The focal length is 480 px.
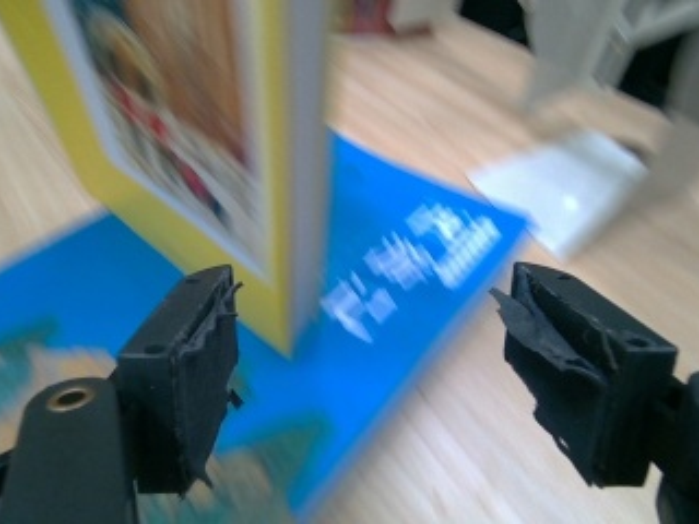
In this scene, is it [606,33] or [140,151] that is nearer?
[140,151]

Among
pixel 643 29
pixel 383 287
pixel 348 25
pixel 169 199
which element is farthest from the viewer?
pixel 348 25

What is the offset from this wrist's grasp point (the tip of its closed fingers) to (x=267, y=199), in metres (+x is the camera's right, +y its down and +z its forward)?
(-0.028, -0.024, 0.018)

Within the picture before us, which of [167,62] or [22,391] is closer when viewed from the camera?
[167,62]

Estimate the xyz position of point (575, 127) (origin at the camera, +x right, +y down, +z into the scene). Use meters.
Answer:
(0.178, -0.106, 0.380)

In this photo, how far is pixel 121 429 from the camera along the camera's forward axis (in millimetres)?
57

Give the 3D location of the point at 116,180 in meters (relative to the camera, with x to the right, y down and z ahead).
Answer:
(-0.102, -0.036, 0.204)

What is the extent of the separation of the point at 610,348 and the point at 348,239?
161 mm

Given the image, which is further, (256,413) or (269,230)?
(256,413)

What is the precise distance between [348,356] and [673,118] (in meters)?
0.199

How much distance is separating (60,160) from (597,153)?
37.4 cm

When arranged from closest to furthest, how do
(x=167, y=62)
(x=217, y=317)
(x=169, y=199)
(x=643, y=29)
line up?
(x=217, y=317) < (x=167, y=62) < (x=169, y=199) < (x=643, y=29)

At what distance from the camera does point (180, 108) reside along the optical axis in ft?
0.451

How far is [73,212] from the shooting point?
0.268 meters

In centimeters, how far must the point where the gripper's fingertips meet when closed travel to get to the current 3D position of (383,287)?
9.4

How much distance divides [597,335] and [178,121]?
0.412 ft

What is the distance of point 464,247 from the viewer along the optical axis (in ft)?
0.729

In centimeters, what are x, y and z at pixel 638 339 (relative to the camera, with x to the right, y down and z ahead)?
(4.2, 1.1, 7.0)

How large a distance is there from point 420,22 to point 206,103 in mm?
376

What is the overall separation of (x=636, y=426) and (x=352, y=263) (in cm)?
15.2

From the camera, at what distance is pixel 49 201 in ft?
0.895

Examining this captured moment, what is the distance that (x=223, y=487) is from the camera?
148 mm

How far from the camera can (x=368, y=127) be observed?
0.353 metres

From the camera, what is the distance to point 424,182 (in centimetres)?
25.6

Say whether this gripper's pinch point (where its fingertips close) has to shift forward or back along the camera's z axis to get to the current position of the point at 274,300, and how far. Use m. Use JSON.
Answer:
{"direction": "forward", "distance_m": 0.049}

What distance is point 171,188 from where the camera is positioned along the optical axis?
17.0 cm

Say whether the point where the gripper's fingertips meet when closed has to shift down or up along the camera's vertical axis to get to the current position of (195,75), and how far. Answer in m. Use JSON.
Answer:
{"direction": "up", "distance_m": 0.056}
